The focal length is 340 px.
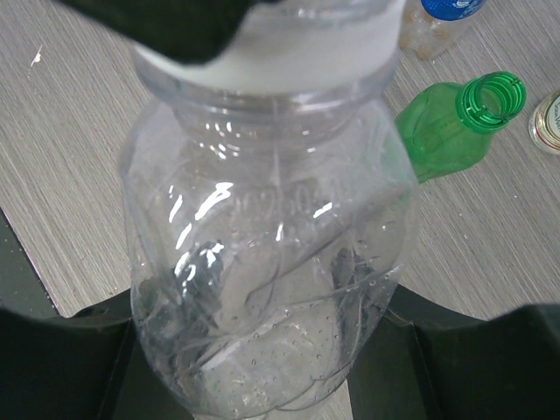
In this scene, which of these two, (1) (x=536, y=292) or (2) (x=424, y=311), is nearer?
(2) (x=424, y=311)

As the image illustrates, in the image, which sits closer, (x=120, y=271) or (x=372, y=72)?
(x=120, y=271)

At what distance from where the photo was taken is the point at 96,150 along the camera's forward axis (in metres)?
0.328

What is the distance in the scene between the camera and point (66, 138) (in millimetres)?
328

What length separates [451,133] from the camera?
0.201 meters

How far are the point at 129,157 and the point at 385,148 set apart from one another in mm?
247

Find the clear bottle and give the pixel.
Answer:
(262, 236)

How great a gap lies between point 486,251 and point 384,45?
22.6 cm

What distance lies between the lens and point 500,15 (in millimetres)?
340

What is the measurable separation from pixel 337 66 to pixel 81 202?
0.935ft

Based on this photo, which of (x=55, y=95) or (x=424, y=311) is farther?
(x=55, y=95)

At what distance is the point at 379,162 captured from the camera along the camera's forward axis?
332 mm

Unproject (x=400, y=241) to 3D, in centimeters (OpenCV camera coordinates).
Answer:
(11.4, 3.1, 32.7)

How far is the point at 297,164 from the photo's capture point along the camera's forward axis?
337mm

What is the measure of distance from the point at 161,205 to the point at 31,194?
127 millimetres

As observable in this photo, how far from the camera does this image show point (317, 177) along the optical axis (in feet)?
1.100

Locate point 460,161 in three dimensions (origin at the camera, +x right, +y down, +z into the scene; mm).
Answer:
(116, -31, 220)

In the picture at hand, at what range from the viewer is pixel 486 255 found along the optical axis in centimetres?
32.7
